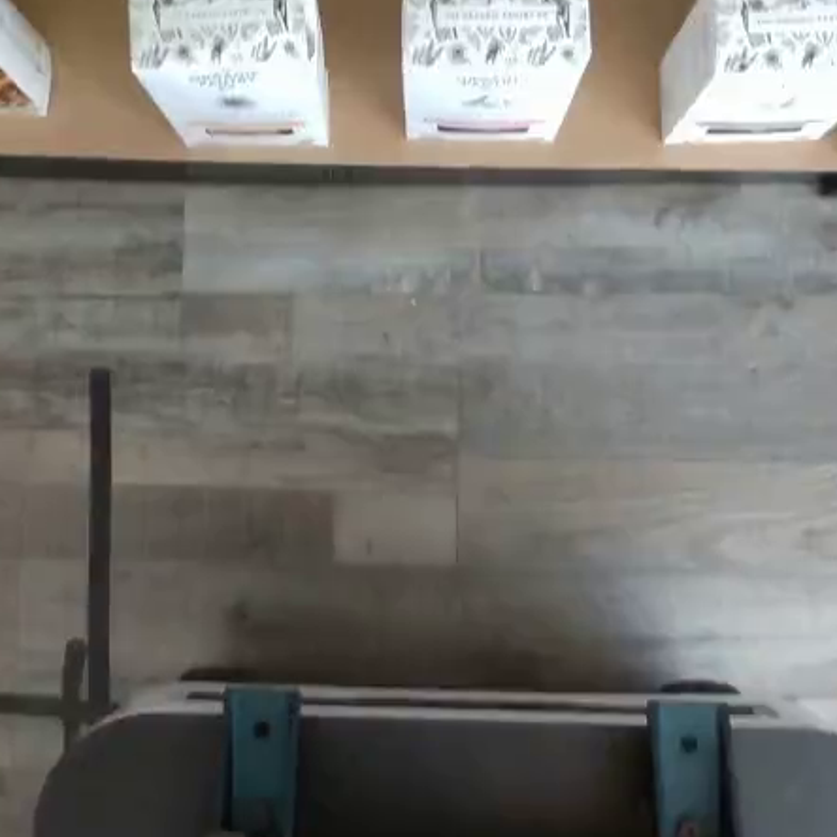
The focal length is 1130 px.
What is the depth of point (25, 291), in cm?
102.2
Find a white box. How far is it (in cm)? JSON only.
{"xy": [496, 40], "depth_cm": 74.6}
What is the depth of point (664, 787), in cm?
61.5
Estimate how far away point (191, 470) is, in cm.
100.2
